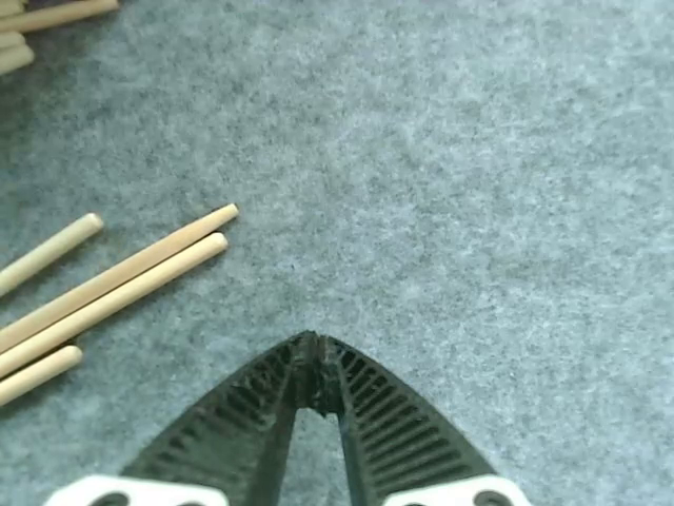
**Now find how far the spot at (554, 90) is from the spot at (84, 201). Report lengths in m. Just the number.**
0.150

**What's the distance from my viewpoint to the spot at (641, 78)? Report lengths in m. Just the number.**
0.150

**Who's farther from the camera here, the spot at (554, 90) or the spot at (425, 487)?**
spot at (554, 90)

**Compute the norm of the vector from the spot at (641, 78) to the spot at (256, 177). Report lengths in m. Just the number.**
0.125

